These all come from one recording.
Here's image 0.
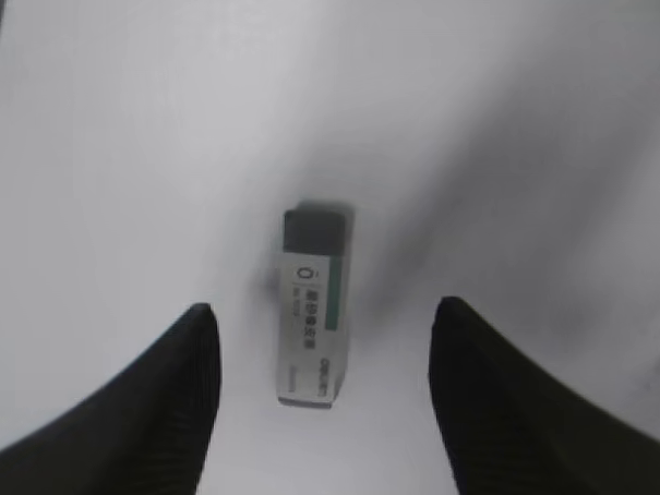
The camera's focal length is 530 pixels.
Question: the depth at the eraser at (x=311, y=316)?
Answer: 13.6 centimeters

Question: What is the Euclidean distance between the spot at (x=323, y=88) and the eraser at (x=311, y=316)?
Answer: 5.6 centimeters

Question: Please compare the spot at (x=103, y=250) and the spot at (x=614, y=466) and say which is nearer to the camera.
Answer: The spot at (x=614, y=466)

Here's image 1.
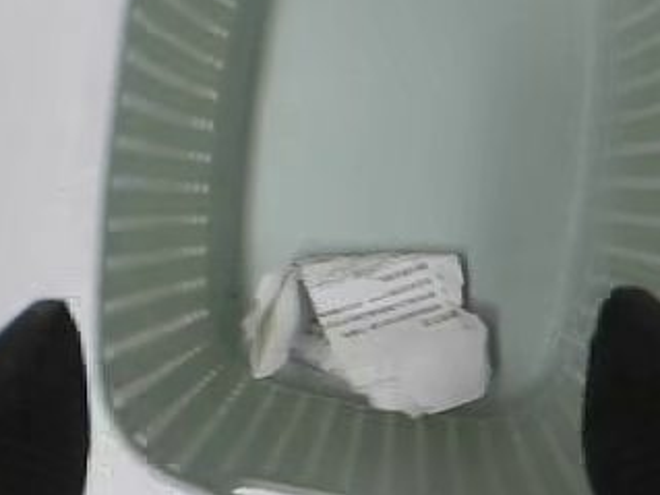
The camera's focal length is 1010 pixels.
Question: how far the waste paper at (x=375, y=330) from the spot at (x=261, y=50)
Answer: 10.1 centimeters

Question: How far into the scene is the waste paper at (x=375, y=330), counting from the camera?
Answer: 33.2 centimeters

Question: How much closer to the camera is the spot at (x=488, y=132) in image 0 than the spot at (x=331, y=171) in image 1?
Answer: 22.3 centimeters

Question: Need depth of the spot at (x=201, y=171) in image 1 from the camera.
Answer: 32.3 centimeters

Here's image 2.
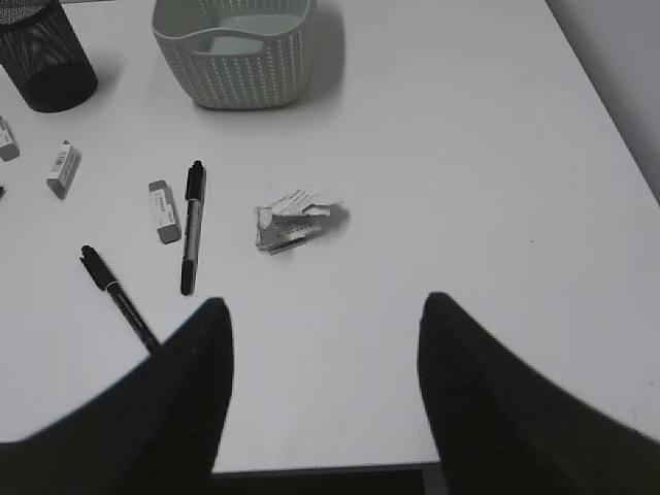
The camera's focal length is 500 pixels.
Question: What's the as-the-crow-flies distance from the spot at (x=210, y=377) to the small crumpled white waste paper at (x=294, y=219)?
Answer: 31.1 centimeters

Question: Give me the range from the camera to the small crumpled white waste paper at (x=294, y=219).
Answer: 41.0 centimeters

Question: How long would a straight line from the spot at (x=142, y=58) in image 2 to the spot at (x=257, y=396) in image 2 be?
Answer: 42.9 centimeters

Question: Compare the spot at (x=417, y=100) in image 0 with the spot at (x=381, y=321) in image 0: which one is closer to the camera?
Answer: The spot at (x=417, y=100) in image 0

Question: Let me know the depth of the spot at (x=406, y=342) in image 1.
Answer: 33.1 centimeters

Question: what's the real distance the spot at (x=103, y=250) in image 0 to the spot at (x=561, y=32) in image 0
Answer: 12.2 centimeters

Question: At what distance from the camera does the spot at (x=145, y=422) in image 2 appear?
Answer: 7.1 centimeters

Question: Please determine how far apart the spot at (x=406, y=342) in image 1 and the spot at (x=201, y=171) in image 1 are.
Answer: 8.6 centimeters

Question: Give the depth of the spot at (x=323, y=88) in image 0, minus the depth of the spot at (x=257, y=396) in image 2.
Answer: -21.6 centimeters

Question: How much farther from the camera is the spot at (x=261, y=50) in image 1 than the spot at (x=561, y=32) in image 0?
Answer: 22.9 centimeters

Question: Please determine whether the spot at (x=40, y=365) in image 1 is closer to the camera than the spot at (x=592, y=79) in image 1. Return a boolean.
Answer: True

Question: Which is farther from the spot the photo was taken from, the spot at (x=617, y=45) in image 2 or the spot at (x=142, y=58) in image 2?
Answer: The spot at (x=142, y=58) in image 2

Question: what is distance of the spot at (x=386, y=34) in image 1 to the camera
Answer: 34.2 centimeters

